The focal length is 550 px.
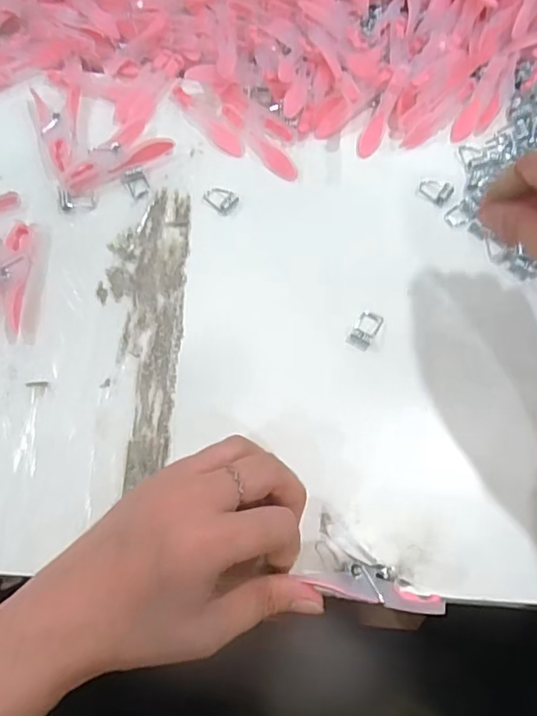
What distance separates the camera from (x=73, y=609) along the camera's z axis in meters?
0.230

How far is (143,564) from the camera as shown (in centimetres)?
22.7

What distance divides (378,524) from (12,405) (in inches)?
8.42

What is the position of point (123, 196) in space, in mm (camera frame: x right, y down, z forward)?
(-99, -111, 377)

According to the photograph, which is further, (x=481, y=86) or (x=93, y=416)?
(x=481, y=86)

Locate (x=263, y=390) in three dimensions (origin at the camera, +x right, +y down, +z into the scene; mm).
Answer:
(-3, 19, 319)

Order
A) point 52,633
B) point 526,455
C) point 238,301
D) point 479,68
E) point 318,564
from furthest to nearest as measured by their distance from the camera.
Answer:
1. point 479,68
2. point 238,301
3. point 526,455
4. point 318,564
5. point 52,633

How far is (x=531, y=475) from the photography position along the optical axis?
306 millimetres

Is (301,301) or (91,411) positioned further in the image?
(301,301)

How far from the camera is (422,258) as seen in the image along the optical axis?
1.197 ft

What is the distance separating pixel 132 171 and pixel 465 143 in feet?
0.802

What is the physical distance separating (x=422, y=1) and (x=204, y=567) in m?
0.464

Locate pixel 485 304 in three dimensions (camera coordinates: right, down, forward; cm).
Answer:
(13.8, -3.4, 35.1)

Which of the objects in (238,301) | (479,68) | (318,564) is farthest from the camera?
(479,68)

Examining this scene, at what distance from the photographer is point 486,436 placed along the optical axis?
316 millimetres

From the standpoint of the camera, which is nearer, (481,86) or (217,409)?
(217,409)

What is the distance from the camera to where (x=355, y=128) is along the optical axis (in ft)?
1.346

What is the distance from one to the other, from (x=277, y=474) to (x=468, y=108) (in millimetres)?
324

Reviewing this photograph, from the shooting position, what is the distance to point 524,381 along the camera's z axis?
329mm

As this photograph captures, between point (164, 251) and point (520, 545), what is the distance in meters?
0.270

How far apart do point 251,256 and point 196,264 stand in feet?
0.119

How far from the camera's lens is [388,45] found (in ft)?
1.418

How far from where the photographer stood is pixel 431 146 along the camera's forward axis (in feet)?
1.340
